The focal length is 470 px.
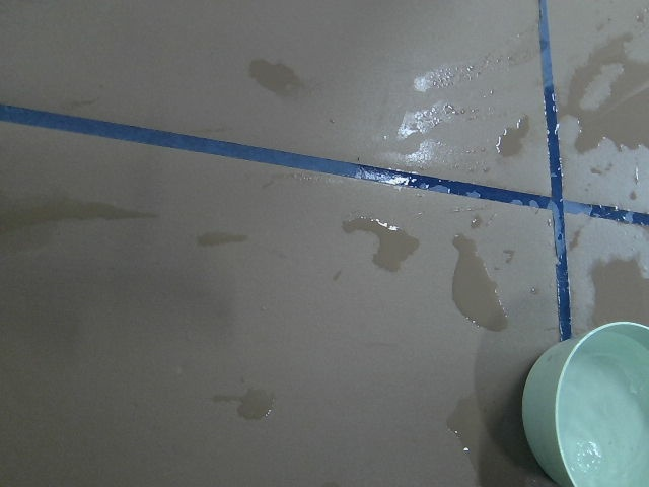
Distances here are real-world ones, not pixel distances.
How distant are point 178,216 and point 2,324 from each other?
0.104 m

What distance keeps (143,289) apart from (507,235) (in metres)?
0.245

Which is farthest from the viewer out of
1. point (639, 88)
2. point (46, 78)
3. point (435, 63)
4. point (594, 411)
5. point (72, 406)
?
point (639, 88)

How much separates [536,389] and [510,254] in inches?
3.65

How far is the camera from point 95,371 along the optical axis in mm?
248

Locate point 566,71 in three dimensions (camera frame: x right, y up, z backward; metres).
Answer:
(0.198, 0.143, -0.386)

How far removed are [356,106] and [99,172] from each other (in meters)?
0.169

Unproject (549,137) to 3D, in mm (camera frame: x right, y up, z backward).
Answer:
(174, 84, -366)

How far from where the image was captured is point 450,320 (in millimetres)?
311

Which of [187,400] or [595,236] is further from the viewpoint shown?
[595,236]

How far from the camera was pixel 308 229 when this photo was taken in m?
0.297

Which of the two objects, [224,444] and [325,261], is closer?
[224,444]

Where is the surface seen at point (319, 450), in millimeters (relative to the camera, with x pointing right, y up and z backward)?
(-3, -118, -271)

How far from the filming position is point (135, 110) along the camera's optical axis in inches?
11.10

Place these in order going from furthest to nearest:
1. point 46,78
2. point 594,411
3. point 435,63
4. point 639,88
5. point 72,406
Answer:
point 639,88 > point 435,63 > point 594,411 > point 46,78 > point 72,406

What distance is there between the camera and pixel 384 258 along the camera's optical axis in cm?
30.7

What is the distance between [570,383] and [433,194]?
15.6 centimetres

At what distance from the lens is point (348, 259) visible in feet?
0.984

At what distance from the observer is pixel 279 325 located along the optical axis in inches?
11.00

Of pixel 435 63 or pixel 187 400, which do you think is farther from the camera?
pixel 435 63

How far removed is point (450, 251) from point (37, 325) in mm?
251

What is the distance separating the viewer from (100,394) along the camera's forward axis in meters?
0.247

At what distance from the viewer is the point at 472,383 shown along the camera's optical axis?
0.306m
